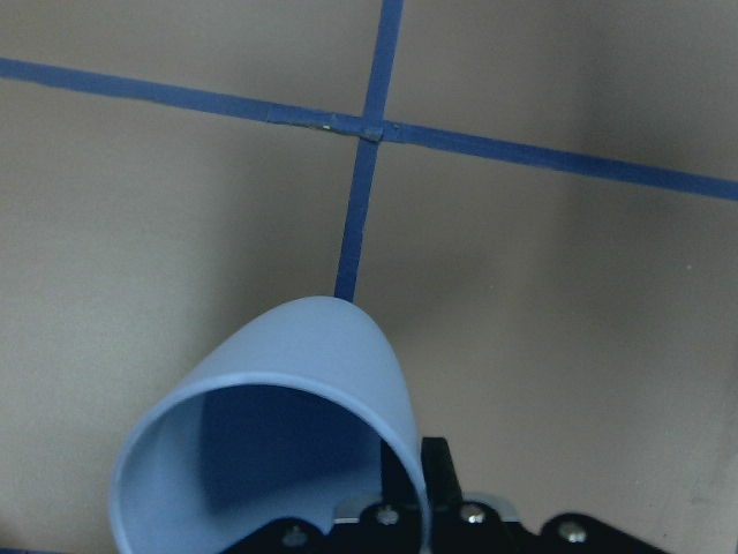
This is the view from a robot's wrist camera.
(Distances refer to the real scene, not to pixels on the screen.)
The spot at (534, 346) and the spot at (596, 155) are 0.101 m apart.
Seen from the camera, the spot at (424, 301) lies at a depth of 0.269 m.
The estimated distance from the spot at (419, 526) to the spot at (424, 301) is 0.163 m.
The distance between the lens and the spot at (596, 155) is 0.268 m.
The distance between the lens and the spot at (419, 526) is 0.112 m.
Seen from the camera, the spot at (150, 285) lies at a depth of 0.259 m.
